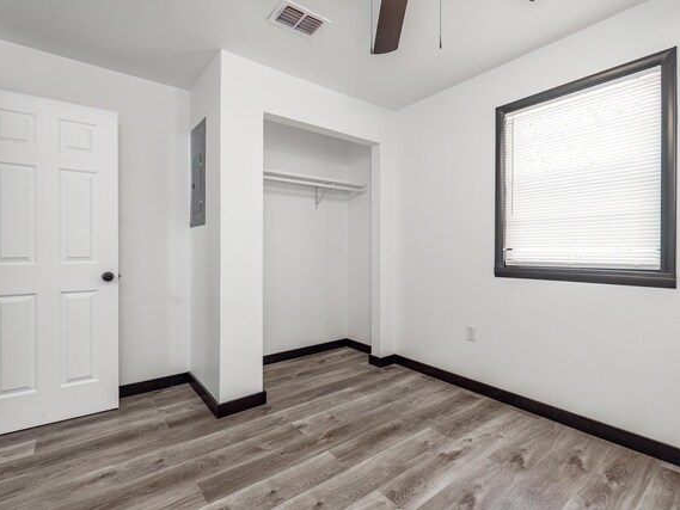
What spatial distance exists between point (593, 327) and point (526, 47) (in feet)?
6.28

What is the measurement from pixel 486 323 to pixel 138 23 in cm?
312

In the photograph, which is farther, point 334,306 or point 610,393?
point 334,306

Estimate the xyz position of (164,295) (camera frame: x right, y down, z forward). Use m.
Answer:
(-1.47, 0.34, 2.85)

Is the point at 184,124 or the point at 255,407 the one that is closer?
the point at 255,407

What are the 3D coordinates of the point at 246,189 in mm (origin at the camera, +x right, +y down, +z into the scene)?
(-677, -476, 2479)

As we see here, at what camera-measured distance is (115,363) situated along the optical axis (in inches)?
96.6

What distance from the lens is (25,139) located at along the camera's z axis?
2163 mm

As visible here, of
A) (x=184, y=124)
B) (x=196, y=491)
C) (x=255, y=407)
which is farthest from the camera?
(x=184, y=124)

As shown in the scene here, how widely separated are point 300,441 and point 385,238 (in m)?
1.98

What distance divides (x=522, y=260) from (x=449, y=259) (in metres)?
0.59

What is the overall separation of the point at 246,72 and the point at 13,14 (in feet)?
4.35

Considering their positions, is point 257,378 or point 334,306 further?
point 334,306

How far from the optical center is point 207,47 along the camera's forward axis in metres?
2.34

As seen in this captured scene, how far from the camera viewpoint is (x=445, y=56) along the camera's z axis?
96.6 inches

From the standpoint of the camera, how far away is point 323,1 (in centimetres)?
190

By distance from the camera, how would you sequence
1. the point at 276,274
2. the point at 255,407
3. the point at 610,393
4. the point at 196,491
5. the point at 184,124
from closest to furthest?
the point at 196,491
the point at 610,393
the point at 255,407
the point at 184,124
the point at 276,274

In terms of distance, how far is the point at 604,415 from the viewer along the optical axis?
6.82ft

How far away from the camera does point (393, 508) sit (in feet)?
5.00

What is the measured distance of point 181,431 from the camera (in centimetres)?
215

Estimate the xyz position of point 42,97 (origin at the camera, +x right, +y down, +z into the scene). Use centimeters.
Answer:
(-200, -106, 229)

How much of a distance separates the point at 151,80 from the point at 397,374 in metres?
3.27

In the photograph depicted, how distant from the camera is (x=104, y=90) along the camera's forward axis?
259 cm
